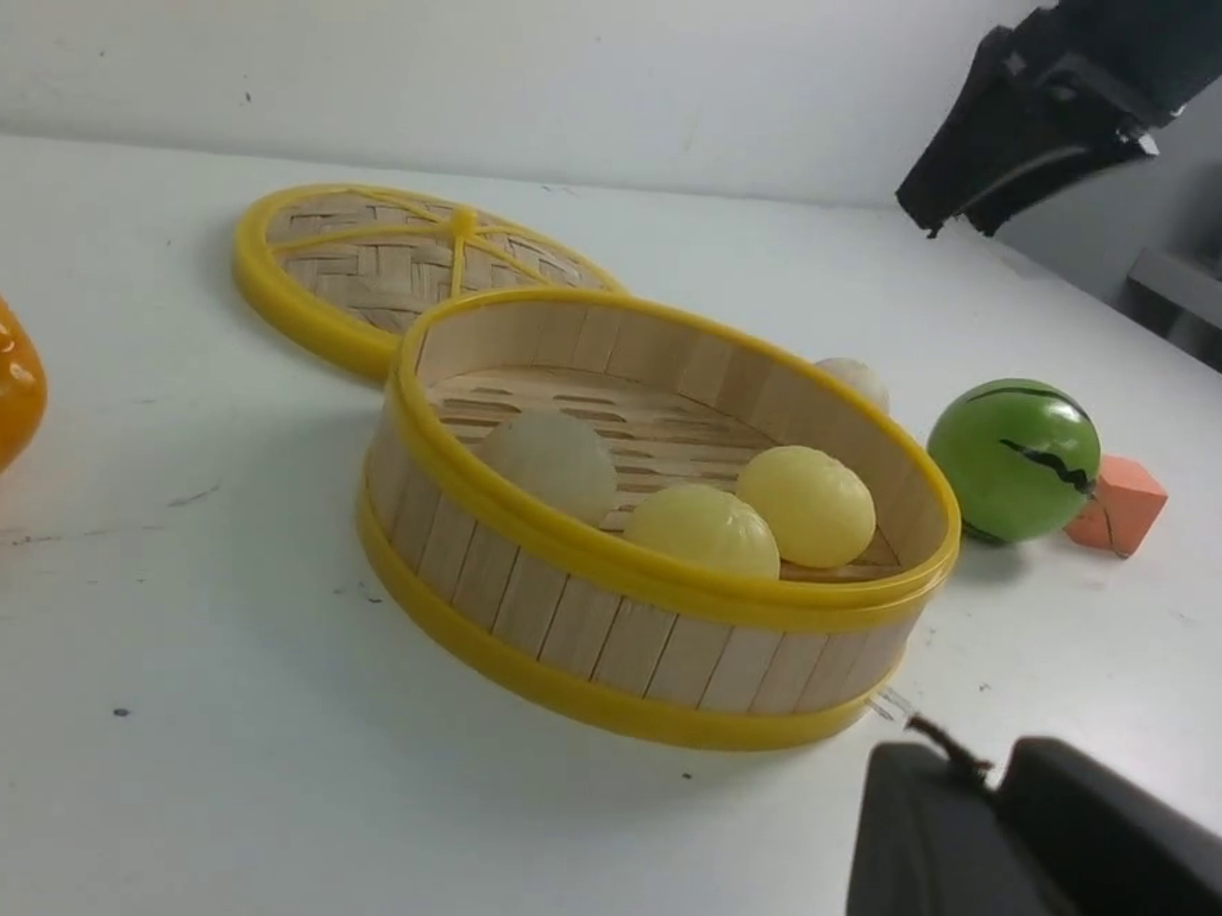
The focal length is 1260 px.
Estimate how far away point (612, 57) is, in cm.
89.5
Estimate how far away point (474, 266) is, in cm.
65.1
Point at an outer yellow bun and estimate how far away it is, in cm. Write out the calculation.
Location: (809, 497)
Opposite edges: (771, 449), (852, 559)
Span in pixels = sqrt((852 - 771)^2 + (559 - 449)^2) = 137 px
Physical span ≈ 5.3 cm
Depth = focal length * physical span / span in pixels = 1260 * 5.3 / 137 = 48.7 cm
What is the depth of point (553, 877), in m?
0.361
